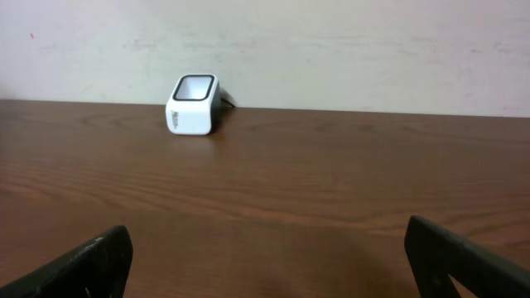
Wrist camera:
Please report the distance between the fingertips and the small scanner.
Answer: Around 17 in
